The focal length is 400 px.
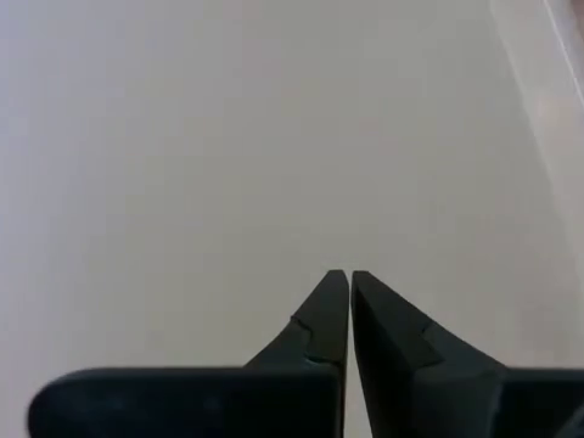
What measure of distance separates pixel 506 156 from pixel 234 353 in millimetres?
150

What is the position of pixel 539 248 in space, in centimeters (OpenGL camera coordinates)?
(11.0, -1.3, -16.6)

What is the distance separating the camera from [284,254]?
0.171 m

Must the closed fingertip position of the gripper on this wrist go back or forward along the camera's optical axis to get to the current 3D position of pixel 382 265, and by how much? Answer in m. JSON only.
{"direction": "forward", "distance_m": 0.060}

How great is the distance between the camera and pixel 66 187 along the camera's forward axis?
0.599 feet

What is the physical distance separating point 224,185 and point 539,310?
0.148 metres

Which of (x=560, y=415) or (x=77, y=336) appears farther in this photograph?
(x=77, y=336)

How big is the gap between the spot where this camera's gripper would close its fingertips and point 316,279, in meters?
0.061

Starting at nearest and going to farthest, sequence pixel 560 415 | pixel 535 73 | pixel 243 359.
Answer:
pixel 560 415
pixel 243 359
pixel 535 73

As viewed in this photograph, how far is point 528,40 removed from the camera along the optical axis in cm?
18.7

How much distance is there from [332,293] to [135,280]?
114mm

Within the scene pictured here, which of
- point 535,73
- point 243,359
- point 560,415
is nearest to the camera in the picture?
point 560,415

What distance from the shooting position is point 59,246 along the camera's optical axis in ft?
0.580

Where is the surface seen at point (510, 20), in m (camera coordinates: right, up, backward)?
(0.110, 0.101, -0.190)

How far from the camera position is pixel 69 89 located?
0.193 meters

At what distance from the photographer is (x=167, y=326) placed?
167mm

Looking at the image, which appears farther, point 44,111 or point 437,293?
point 44,111

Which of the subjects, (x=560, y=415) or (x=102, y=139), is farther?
(x=102, y=139)

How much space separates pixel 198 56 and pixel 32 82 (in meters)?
0.079

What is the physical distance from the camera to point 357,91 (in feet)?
0.609

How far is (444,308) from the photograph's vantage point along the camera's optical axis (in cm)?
16.3

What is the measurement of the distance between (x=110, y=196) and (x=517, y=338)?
7.37 inches

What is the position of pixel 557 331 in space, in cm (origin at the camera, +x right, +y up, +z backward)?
(11.4, -4.8, -15.8)

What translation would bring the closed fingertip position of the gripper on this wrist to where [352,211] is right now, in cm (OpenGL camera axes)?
(0.8, 2.3, -6.5)

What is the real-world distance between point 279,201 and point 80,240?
8.7cm

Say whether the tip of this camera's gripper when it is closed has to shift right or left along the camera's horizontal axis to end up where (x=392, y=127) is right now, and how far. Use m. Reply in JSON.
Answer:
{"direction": "right", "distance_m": 0.028}

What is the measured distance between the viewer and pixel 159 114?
18.8cm
